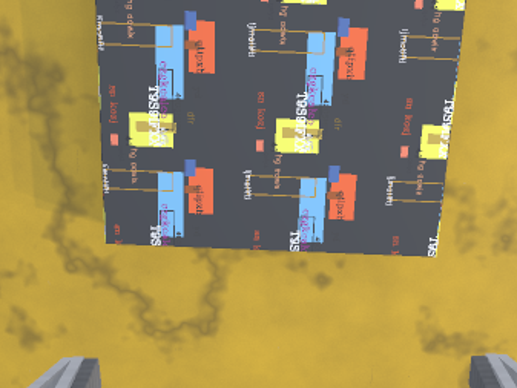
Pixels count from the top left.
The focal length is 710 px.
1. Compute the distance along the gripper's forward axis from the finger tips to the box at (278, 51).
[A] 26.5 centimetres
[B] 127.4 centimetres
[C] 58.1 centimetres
A
